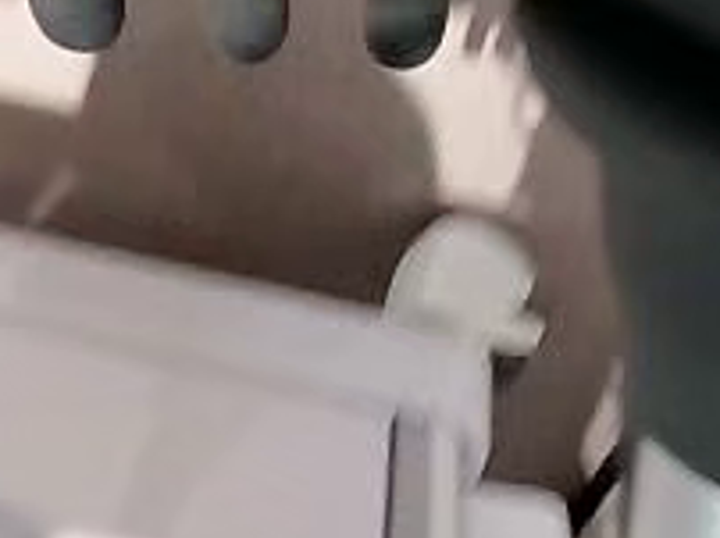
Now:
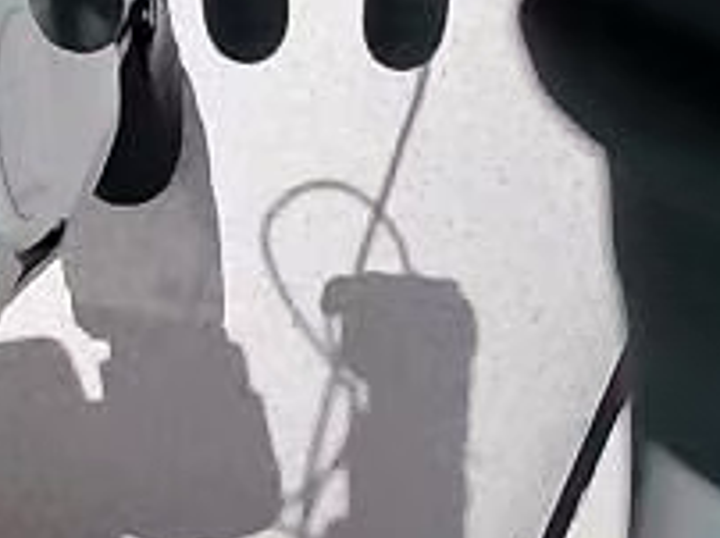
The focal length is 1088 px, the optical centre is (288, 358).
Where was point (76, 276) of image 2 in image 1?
out of view
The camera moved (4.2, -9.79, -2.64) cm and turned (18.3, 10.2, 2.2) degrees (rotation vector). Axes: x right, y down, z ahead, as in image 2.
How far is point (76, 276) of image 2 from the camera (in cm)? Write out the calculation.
Same point in image 1: out of view, so can't triangulate
Depth ≈ 70.9 cm
